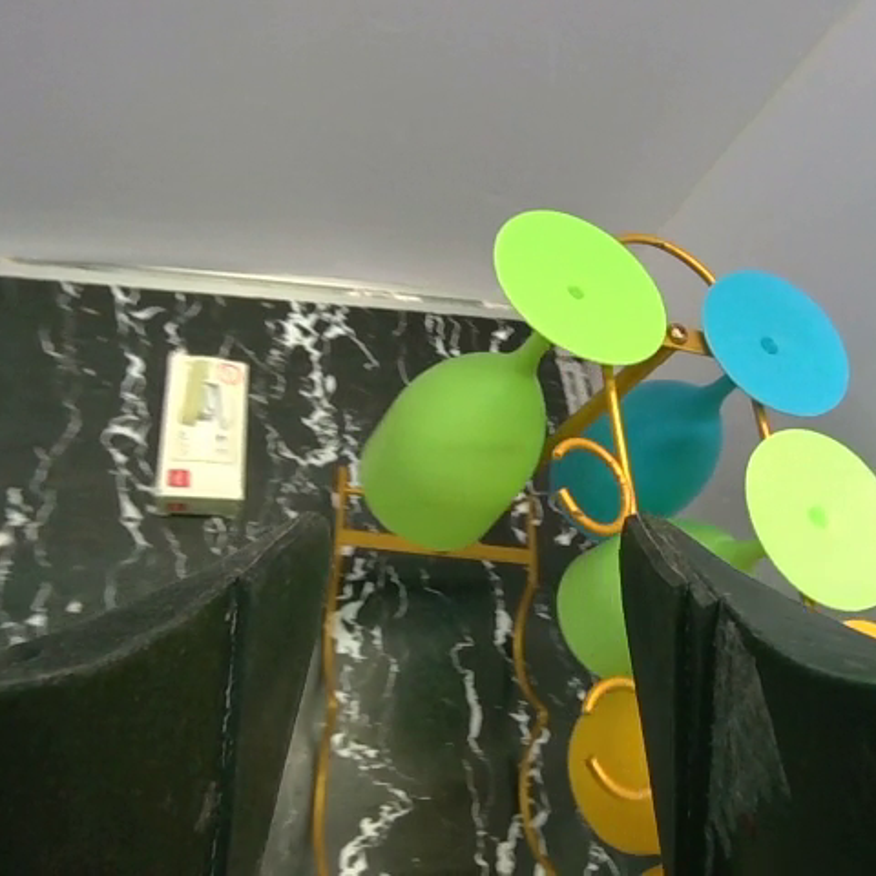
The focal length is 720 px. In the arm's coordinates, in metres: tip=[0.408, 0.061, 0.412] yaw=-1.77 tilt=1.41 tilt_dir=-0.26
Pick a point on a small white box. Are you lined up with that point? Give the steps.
Small white box: pixel (205, 402)
Going straight down, the gripper lands at: (281, 752)
Offset right in the picture ≈ -0.089 m
Offset up in the picture ≈ 0.225 m
Picture right, in the arm's axes = (cos(yaw), sin(yaw)) = (cos(-1.77), sin(-1.77)) = (-0.198, -0.980)
Picture up, in the arm's axes = (-sin(yaw), cos(yaw)) = (0.980, -0.198)
Move = offset right * picture right + offset up * picture up = -0.089 * (-0.198, -0.980) + 0.225 * (0.980, -0.198) = (0.238, 0.043) m
Goal = tip + move = (0.408, 0.061) + (0.238, 0.043) = (0.646, 0.104) m
Distance to move = sqrt(0.238^2 + 0.043^2) = 0.242 m
Lined up (within 0.02 m)? 0.242 >= 0.02, so no
